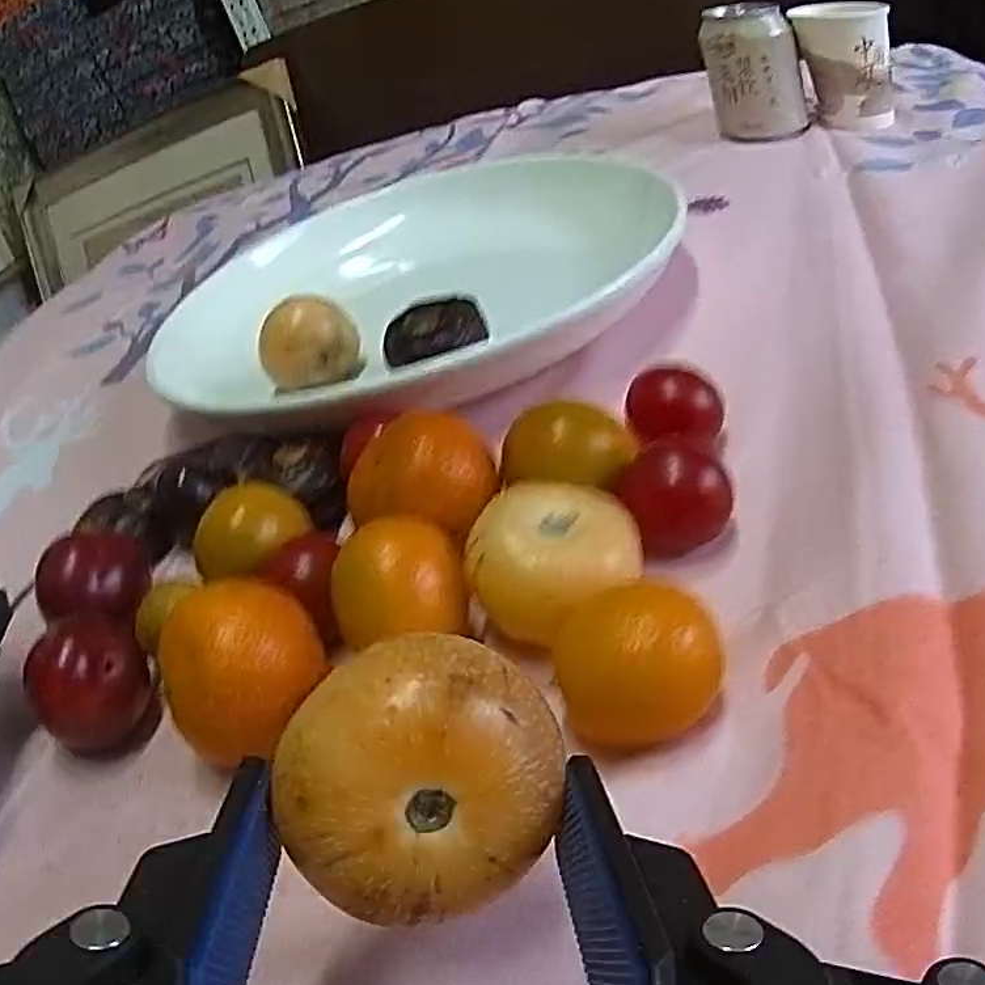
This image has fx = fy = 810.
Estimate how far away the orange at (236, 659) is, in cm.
19.8
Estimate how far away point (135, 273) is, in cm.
64.5
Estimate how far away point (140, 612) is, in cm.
23.7
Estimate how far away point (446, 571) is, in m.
0.196
